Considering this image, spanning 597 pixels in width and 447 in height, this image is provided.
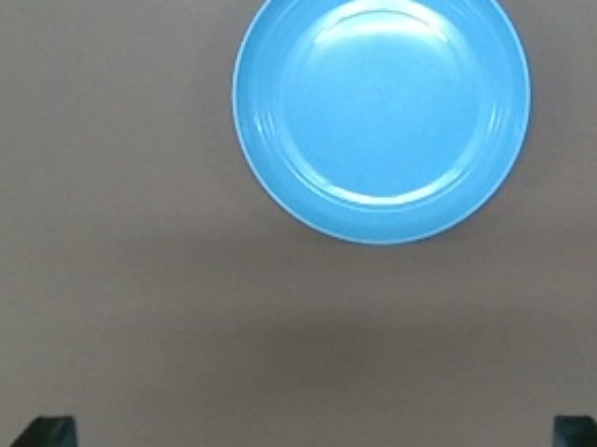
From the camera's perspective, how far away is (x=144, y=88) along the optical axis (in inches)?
22.27

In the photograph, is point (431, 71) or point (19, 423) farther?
point (19, 423)

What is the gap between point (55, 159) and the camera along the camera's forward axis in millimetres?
581

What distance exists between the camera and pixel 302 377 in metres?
0.60

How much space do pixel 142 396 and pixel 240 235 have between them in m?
0.14

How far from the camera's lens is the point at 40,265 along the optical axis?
1.963 ft

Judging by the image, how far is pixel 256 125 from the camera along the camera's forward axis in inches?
21.51

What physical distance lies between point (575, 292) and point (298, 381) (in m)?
0.21

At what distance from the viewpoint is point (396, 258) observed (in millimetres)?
574

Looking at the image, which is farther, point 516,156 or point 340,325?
point 340,325

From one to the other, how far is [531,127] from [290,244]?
188 mm

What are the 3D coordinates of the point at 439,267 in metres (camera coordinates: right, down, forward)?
(0.101, 0.030, 0.573)

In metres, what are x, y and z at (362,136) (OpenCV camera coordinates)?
(0.045, -0.061, 0.552)

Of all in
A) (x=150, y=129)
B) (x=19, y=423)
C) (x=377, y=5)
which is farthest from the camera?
(x=19, y=423)

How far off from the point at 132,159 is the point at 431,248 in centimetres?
22.0

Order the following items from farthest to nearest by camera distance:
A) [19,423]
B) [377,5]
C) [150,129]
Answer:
[19,423]
[150,129]
[377,5]

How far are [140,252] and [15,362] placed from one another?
0.406 ft

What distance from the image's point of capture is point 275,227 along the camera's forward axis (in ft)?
1.89

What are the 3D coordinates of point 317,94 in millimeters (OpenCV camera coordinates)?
(13, -89, 549)

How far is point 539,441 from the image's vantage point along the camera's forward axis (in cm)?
59.1

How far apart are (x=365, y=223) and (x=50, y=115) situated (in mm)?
232

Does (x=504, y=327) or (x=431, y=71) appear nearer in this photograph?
(x=431, y=71)

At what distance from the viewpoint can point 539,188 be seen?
55.5cm
